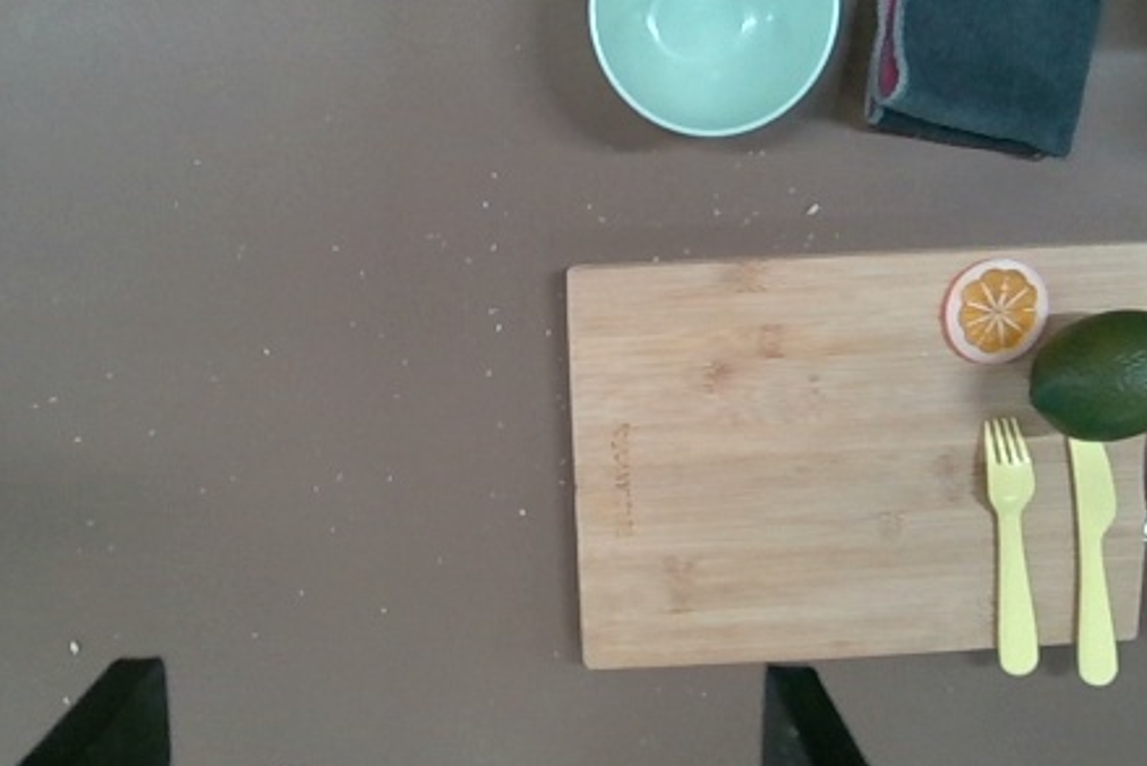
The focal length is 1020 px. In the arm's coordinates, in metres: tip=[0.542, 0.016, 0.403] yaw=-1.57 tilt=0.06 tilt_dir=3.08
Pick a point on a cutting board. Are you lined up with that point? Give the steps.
Cutting board: at (777, 414)
Spot straight below the gripper: (517, 300)
Gap right in the image: about 0.144 m
Gap up in the image: about -0.063 m
Image right, in the arm's axes = (cos(yaw), sin(yaw)) = (cos(-1.57), sin(-1.57)) = (0.001, -1.000)
Image up, in the arm's axes = (-sin(yaw), cos(yaw)) = (1.000, 0.001)
Move = gap right * image right + gap up * image up = 0.144 * (0.001, -1.000) + (-0.063) * (1.000, 0.001) = (-0.063, -0.144) m
Target = tip + move = (0.542, 0.016) + (-0.063, -0.144) = (0.479, -0.128) m
Distance to move = sqrt((-0.063)^2 + (-0.144)^2) = 0.157 m
Lined up (within 0.02 m)? 0.157 >= 0.02, so no
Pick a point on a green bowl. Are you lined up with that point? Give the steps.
Green bowl: at (711, 1)
Spot straight below the gripper: (517, 300)
Gap right in the image: about 0.102 m
Gap up in the image: about 0.157 m
Image right, in the arm's axes = (cos(yaw), sin(yaw)) = (cos(-1.57), sin(-1.57)) = (0.001, -1.000)
Image up, in the arm's axes = (-sin(yaw), cos(yaw)) = (1.000, 0.001)
Move = gap right * image right + gap up * image up = 0.102 * (0.001, -1.000) + 0.157 * (1.000, 0.001) = (0.157, -0.102) m
Target = tip + move = (0.542, 0.016) + (0.157, -0.102) = (0.699, -0.086) m
Distance to move = sqrt(0.157^2 + (-0.102)^2) = 0.187 m
Lined up (within 0.02 m)? 0.187 >= 0.02, so no
